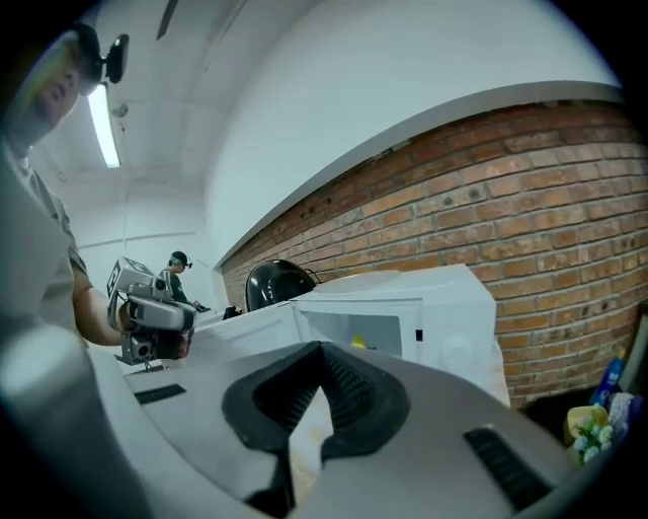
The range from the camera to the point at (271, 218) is 883 millimeters.
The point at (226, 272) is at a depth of 2104 millimeters.
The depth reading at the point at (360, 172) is 539 millimeters.
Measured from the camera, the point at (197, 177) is 2057 millimeters away.
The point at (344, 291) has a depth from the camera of 339 millimeters.
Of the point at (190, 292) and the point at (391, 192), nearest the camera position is the point at (391, 192).
